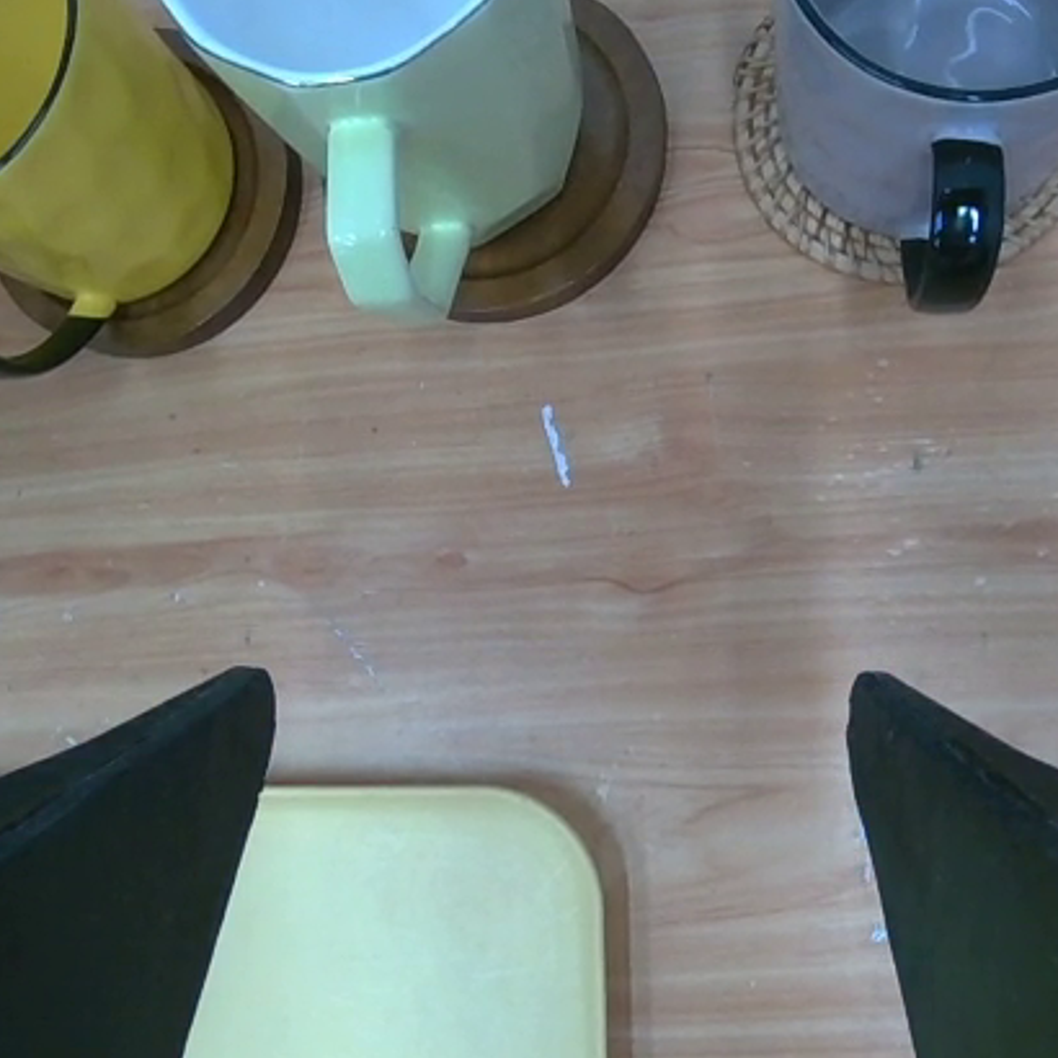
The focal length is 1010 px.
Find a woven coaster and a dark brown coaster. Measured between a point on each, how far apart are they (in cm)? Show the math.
Woven coaster: at (855, 251), depth ≈ 29.5 cm
Dark brown coaster: at (581, 236), depth ≈ 30.3 cm
Gap across the image ≈ 8.1 cm
Depth gap = 30.3 − 29.5 = 0.8 cm
Total distance = √(gap across the image² + depth gap²) = √(8.1² + 0.8²) = 8.1 cm
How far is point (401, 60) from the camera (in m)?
0.20
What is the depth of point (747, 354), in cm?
30.3
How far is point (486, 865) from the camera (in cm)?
29.7
